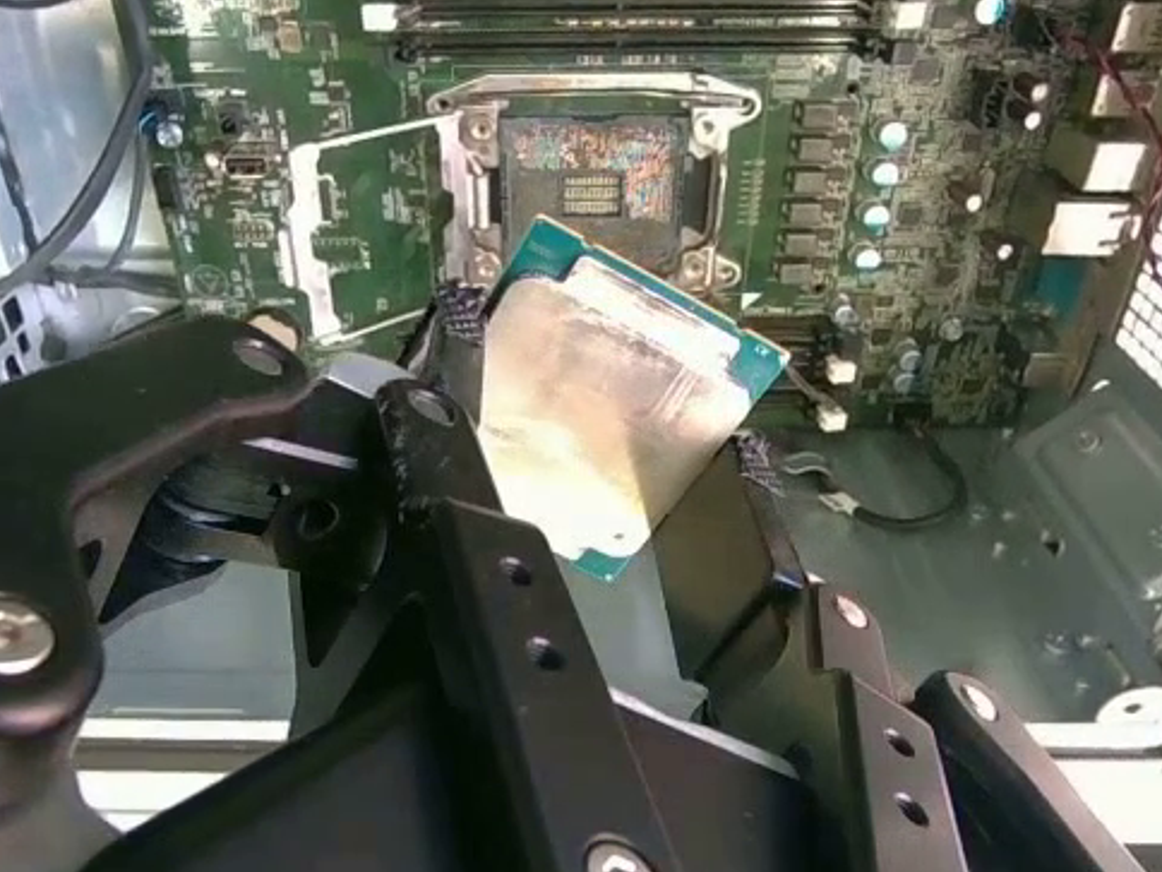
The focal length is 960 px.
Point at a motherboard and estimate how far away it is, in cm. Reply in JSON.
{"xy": [822, 114], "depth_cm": 29.0}
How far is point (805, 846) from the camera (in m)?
0.08
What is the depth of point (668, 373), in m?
0.14
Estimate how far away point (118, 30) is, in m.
0.30
